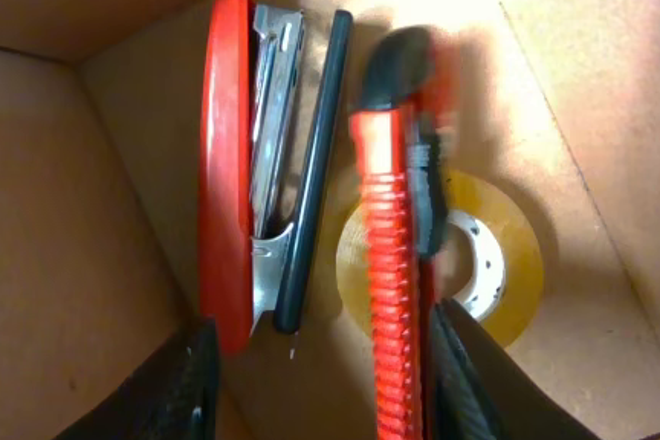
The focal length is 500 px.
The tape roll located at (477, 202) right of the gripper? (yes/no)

Yes.

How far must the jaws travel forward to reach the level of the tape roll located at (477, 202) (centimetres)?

4.9 centimetres.

